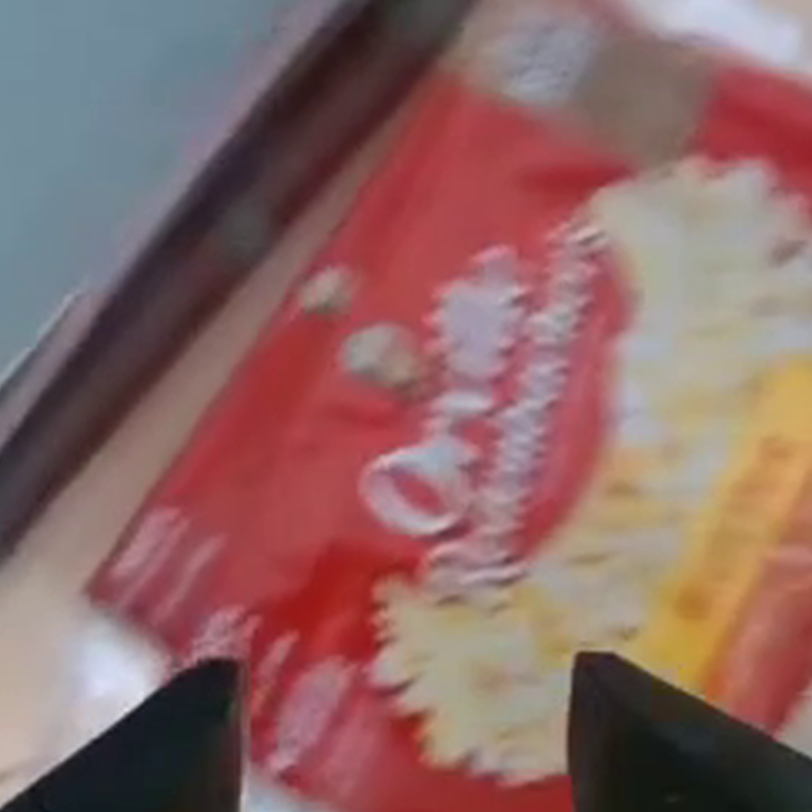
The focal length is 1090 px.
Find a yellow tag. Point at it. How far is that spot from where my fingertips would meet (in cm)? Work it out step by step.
Where the fingertips would meet: pixel (413, 721), depth ≈ 11.0 cm
Yellow tag: pixel (806, 399), depth ≈ 19.5 cm
Forward = object depth - fingertip depth = 19.5 - 11.0 = 8.5 cm
Right of the fingertips ≈ 7.9 cm
Down from the fingertips ≈ -4.3 cm
Distance = √(forward² + right² + down²) = √(8.5² + 7.9² + (-4.3)²) = 12.4 cm
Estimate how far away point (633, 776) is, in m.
0.088
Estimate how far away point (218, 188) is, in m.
0.243
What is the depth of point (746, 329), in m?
0.197
